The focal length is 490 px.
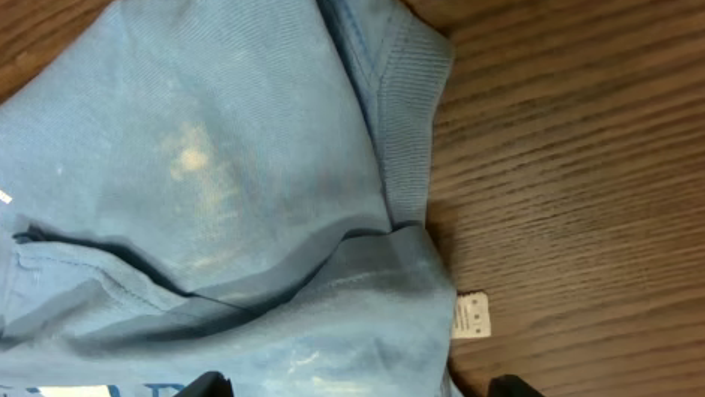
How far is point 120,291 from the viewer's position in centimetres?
22.1

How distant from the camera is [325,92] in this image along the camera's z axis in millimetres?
161

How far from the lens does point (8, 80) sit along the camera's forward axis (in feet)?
0.579

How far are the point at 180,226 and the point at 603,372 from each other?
195 millimetres

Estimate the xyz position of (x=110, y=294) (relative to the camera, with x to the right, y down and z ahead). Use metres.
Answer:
(-0.112, 0.044, 0.223)

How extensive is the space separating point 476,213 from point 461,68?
0.054 meters

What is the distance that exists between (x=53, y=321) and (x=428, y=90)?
215mm

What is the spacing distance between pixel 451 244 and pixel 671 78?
0.089m

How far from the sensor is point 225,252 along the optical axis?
20.5cm

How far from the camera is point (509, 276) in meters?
0.189

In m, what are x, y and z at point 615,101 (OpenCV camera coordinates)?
(0.081, -0.030, 0.149)

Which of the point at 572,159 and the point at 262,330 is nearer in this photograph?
the point at 572,159

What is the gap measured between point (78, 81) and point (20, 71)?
0.078 ft

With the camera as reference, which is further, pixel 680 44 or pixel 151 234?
pixel 151 234

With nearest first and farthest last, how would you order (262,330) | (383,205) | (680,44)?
(680,44) < (383,205) < (262,330)

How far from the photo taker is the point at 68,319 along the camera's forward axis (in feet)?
0.769

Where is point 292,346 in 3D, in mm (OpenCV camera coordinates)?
(-26, 64, 208)

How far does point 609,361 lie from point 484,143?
121 mm

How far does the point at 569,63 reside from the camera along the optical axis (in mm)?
145

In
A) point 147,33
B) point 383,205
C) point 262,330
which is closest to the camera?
point 147,33

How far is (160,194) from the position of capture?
0.194m

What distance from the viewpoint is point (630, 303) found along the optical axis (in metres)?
0.188

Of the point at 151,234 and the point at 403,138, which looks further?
the point at 151,234
